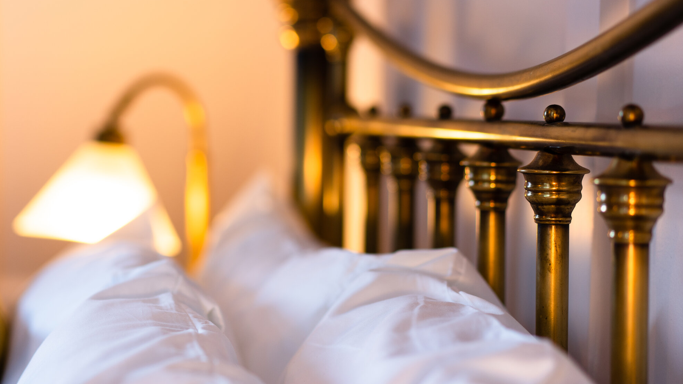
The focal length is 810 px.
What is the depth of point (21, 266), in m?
1.495
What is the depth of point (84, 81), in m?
1.483
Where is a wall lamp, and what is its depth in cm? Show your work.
Pixel: (122, 182)
Edge pixels: (19, 234), (205, 139)
Apparent span = sqrt((205 - 19)^2 + (234 - 139)^2) = 209 px
True span ≈ 27.9 cm
Depth = focal length * true span / apparent span = 810 * 27.9 / 209 = 108.1 cm
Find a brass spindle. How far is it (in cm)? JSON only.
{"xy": [630, 267], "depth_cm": 53.9}
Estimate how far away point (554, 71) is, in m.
0.575
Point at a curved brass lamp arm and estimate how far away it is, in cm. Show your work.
Pixel: (192, 153)
Edge pixels: (145, 74), (201, 250)
Apparent span = sqrt((201 - 145)^2 + (250 - 74)^2) = 185 px
True span ≈ 27.8 cm
Depth = focal length * true span / apparent span = 810 * 27.8 / 185 = 121.7 cm
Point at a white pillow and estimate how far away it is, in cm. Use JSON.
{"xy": [71, 293], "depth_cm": 69.6}
